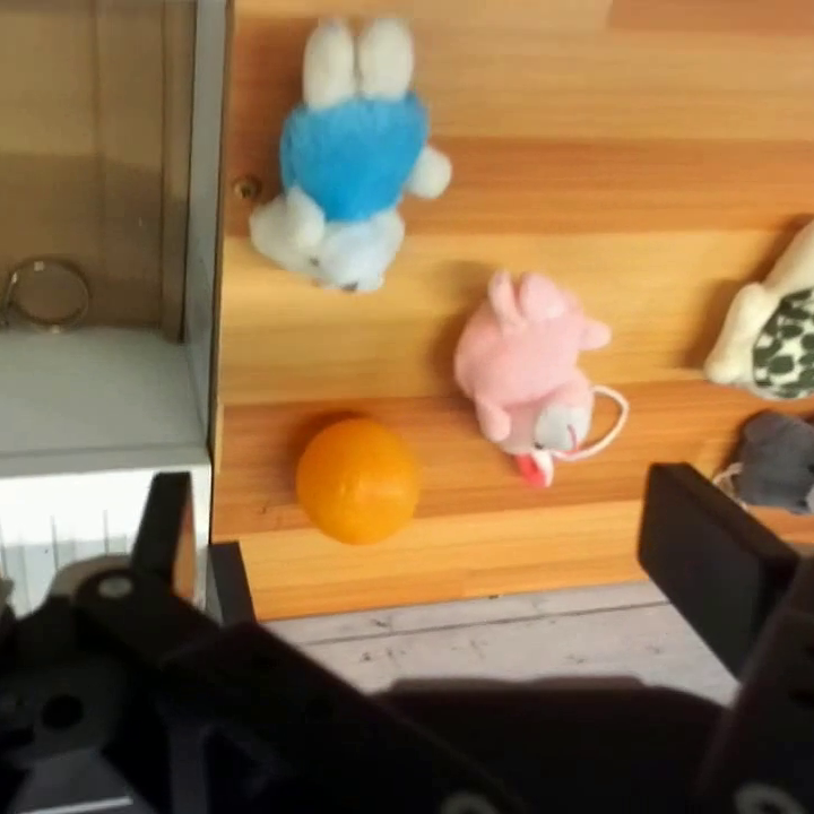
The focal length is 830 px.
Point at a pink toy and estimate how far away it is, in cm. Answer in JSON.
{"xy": [525, 351], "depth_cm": 26.8}
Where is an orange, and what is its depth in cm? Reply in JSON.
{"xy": [355, 481], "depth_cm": 27.5}
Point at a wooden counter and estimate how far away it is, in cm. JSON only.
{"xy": [638, 103], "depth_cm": 24.8}
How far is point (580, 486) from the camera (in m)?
0.336
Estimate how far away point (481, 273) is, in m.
0.270
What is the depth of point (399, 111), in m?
0.214
